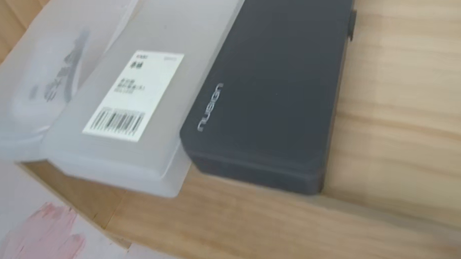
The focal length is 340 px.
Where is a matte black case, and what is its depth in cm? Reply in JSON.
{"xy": [257, 129], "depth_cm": 15.3}
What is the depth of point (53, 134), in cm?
16.9
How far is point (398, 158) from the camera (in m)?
0.164
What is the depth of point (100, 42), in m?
0.222
